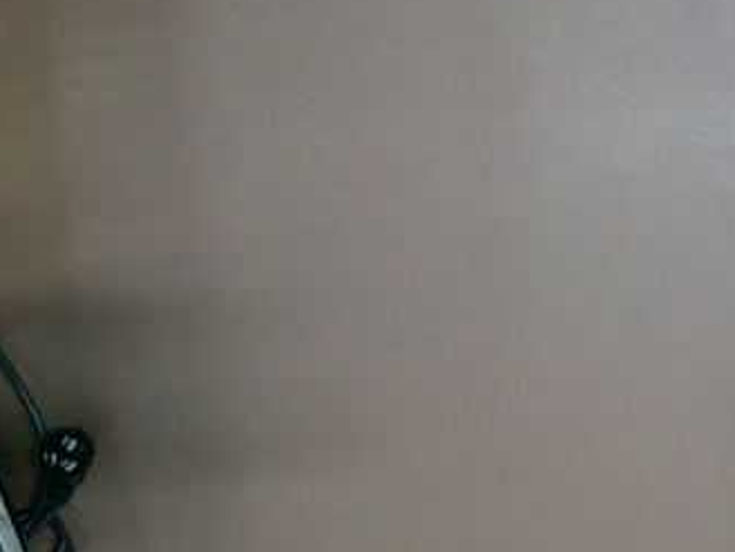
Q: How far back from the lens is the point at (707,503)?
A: 59.9 cm.
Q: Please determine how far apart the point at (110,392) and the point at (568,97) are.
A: 37.1 cm.
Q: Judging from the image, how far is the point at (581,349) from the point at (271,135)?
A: 25.7 cm.
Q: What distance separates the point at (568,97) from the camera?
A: 57.1 cm.
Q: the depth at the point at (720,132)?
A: 56.6 cm.
